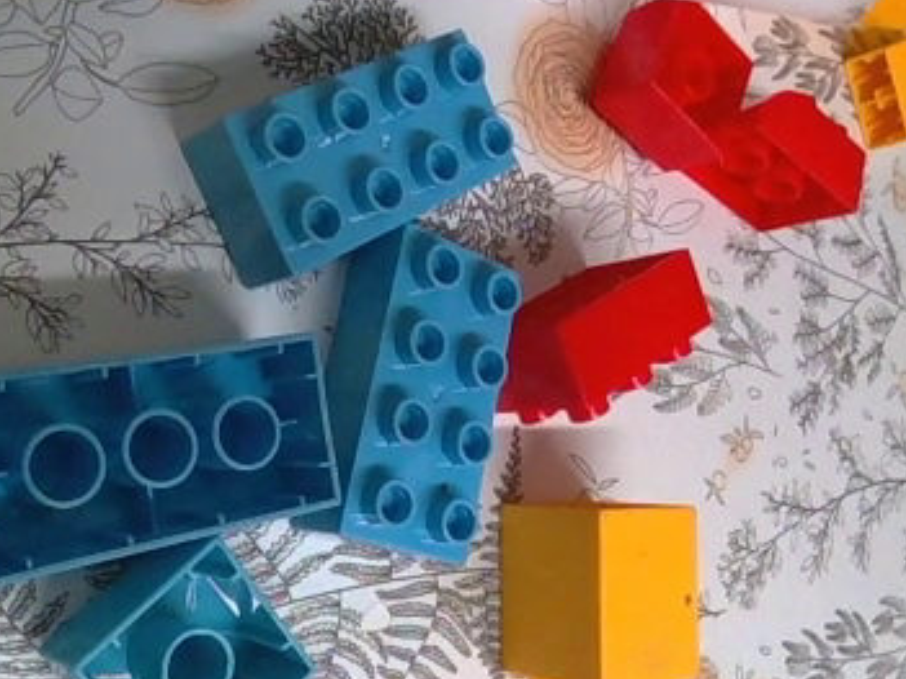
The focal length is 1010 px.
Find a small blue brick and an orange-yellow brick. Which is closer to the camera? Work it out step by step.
Small blue brick: at (308, 174), depth: about 18.8 cm
Orange-yellow brick: at (600, 618), depth: about 20.8 cm
Comparison: 18.8 < 20.8
Answer: small blue brick
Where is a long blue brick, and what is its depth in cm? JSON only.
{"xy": [73, 466], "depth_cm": 16.0}
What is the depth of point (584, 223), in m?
0.258
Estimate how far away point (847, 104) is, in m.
0.334
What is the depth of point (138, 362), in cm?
16.3
